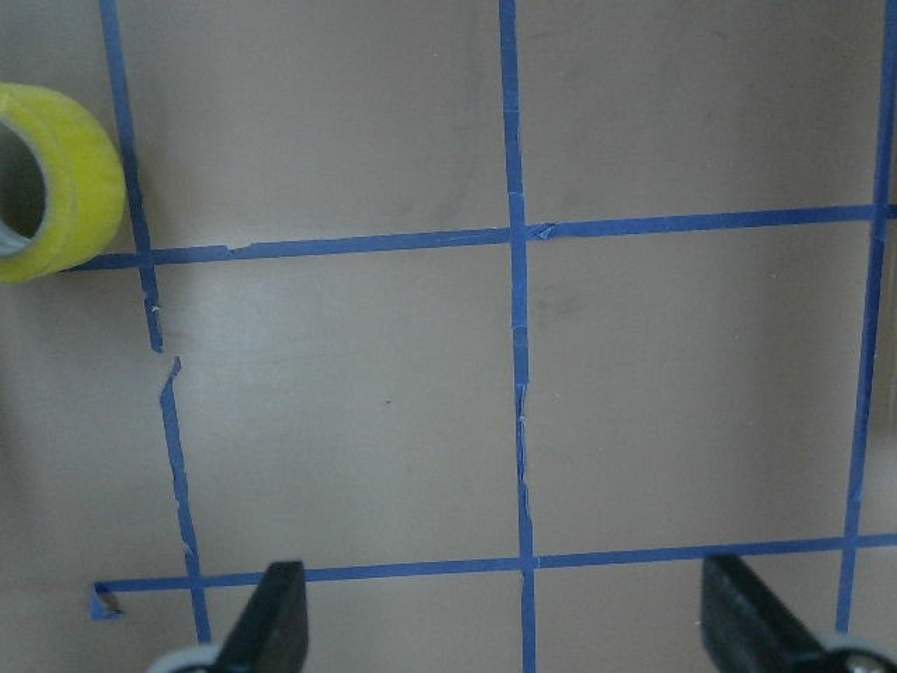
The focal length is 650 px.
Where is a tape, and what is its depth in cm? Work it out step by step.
Position in the image: (60, 168)
Edge pixels: (62, 94), (62, 268)
Span in pixels = 268 - 94 = 174 px
Physical span ≈ 9.9 cm
Distance = focal length * physical span / span in pixels = 650 * 9.9 / 174 = 37.0 cm
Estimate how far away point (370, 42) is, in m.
0.398
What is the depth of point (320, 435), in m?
0.455
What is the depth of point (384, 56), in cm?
40.0
